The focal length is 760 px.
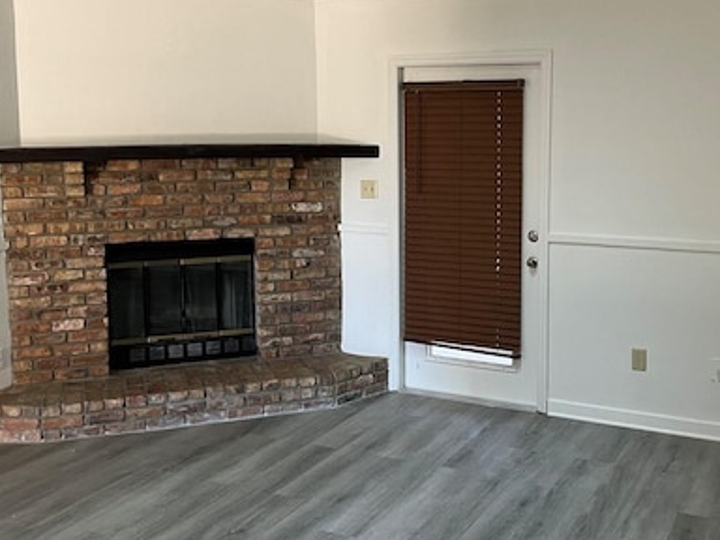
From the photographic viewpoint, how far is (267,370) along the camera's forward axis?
14.9ft

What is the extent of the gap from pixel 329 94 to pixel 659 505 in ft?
9.64

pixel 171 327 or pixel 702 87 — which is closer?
pixel 702 87

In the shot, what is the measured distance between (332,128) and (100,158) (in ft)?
4.55

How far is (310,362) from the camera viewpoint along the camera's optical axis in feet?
15.4

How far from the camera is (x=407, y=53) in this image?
4.35 meters

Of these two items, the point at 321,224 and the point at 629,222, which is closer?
the point at 629,222

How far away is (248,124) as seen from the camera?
4629 millimetres

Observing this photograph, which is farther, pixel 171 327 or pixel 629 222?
pixel 171 327

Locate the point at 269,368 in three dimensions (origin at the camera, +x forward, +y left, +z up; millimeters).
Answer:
(4565, 519, -563)

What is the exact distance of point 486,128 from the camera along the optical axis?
4196mm

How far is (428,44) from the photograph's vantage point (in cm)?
428

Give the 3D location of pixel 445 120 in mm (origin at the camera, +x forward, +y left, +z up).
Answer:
(4322, -493, 859)

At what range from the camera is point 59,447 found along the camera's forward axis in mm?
4024

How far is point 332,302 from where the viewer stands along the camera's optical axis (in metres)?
4.84

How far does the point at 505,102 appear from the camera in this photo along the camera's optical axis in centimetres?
412

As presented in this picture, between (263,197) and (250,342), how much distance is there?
2.96 ft

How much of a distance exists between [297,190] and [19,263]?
156 cm

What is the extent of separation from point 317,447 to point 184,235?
147 centimetres

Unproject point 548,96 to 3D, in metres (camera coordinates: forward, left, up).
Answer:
(3.94, -1.00, 0.92)

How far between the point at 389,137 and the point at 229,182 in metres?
0.98
